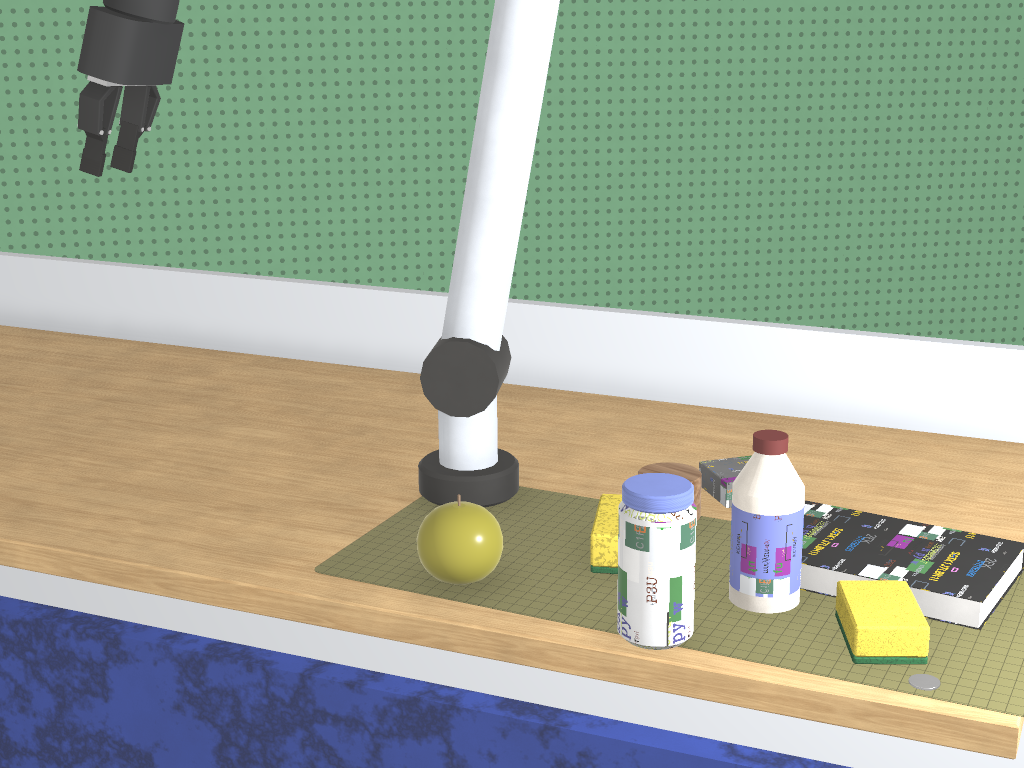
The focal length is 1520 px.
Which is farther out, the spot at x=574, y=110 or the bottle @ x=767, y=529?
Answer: The spot at x=574, y=110.
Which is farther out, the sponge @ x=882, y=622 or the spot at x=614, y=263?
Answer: The spot at x=614, y=263.
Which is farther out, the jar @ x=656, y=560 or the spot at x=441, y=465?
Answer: The spot at x=441, y=465.
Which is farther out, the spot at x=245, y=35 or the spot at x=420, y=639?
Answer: The spot at x=245, y=35.
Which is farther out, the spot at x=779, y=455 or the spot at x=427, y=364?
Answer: The spot at x=427, y=364.
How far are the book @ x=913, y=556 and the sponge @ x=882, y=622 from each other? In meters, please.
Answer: ~0.16 m.
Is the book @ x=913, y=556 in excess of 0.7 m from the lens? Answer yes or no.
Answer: Yes.
